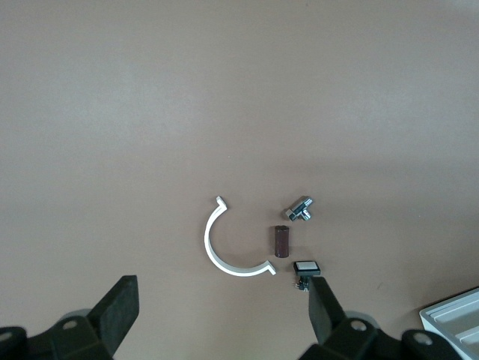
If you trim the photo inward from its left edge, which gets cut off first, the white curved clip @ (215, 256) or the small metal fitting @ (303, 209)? the white curved clip
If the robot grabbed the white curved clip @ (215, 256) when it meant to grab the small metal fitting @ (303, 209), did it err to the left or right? left
